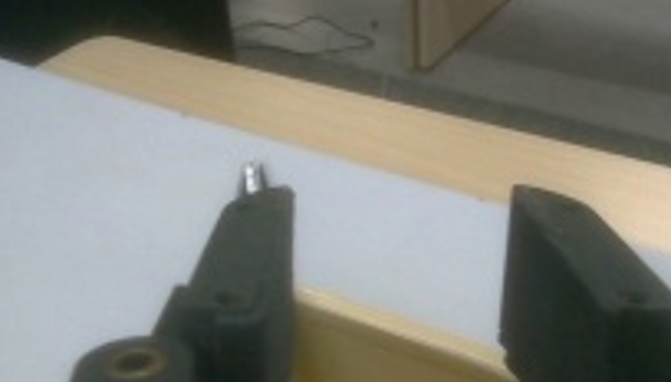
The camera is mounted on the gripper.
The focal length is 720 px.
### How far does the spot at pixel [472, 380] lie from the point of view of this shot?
The camera is 5.8 inches from the spot at pixel [472, 380].

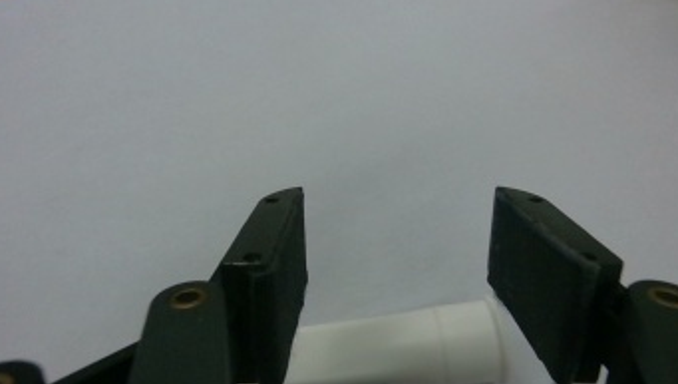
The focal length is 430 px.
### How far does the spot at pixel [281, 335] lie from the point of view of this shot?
The camera is 3.0 inches from the spot at pixel [281, 335].

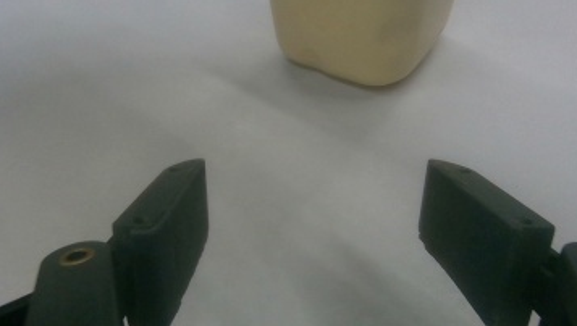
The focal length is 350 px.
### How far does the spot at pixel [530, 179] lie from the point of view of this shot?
The camera is 5.8 inches from the spot at pixel [530, 179].

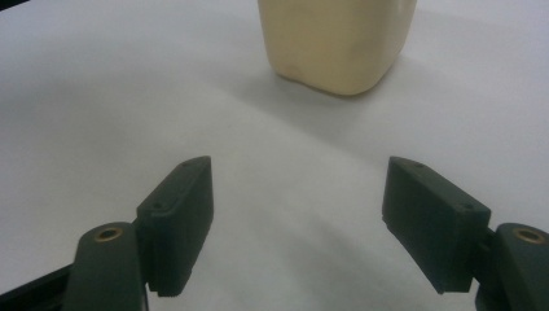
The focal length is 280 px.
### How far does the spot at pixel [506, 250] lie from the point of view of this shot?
The camera is 2.1 inches from the spot at pixel [506, 250].

